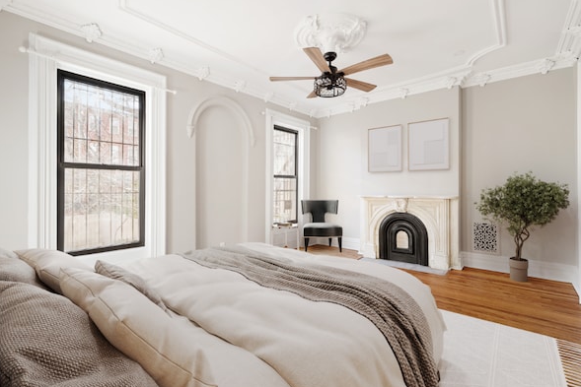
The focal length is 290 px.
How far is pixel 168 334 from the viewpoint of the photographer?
782 millimetres

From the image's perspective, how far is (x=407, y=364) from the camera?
1.18m

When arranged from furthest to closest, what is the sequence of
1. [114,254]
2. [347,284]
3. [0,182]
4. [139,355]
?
1. [114,254]
2. [0,182]
3. [347,284]
4. [139,355]

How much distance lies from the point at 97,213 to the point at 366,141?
4.32 meters

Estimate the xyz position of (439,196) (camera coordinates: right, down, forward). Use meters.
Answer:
(2.25, 0.04, 4.49)

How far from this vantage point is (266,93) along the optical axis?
15.8 feet

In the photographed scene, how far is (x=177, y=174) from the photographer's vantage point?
3654mm

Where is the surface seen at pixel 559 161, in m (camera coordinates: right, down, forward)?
(3.47, -0.42, 3.88)

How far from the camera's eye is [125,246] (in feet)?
11.1

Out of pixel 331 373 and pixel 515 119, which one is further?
pixel 515 119

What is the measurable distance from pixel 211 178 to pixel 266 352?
343 centimetres

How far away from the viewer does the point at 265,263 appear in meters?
1.90

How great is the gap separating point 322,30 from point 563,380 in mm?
3378

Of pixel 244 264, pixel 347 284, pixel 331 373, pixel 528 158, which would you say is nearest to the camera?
pixel 331 373

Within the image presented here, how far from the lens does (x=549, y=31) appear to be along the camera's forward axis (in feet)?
10.5

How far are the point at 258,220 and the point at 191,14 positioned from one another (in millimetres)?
2943

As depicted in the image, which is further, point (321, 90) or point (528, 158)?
point (528, 158)

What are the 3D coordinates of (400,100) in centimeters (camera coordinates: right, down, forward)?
(185, -156, 495)

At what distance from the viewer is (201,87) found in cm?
394

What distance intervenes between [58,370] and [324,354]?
0.72 meters

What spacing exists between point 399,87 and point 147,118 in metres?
3.88

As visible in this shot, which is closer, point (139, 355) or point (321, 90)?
point (139, 355)

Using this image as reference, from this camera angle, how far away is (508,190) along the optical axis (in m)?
3.70
